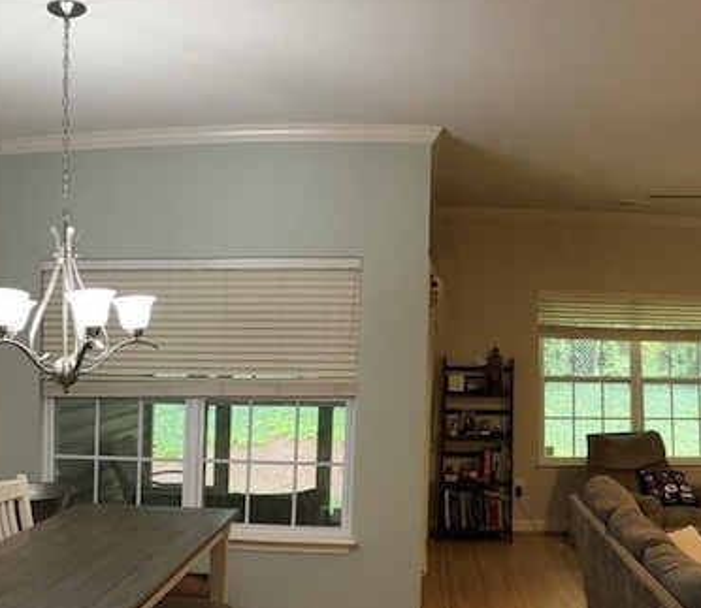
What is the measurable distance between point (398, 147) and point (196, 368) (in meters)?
1.53

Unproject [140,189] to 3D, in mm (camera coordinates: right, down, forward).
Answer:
(-1064, -582, 3792)

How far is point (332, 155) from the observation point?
11.7ft

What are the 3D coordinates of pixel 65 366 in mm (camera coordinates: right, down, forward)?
(-903, 208, 2336)

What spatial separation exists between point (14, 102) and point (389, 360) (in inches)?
80.7

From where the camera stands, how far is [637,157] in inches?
152

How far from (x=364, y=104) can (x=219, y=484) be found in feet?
6.82

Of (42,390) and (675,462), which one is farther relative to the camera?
(675,462)

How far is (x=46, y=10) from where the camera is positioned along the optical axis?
2.47 meters

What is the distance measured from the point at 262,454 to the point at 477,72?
7.14 ft

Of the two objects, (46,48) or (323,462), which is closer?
(46,48)

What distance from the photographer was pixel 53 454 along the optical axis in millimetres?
3863

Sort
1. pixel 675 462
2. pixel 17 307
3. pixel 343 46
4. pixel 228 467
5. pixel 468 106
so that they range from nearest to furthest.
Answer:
pixel 17 307 → pixel 343 46 → pixel 468 106 → pixel 228 467 → pixel 675 462

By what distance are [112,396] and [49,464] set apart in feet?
1.73

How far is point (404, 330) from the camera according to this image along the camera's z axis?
3.45 metres

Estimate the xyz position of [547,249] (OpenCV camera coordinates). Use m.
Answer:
(1.67, -0.46, 5.70)

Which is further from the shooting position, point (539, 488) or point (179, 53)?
point (539, 488)

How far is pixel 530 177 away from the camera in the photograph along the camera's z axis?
14.7 feet

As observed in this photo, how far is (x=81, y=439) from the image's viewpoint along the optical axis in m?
3.87

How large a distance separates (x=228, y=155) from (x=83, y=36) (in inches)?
42.8

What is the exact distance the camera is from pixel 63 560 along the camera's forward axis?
2.29m

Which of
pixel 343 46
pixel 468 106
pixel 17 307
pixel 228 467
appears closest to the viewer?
pixel 17 307

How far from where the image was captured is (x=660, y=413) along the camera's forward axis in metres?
5.63
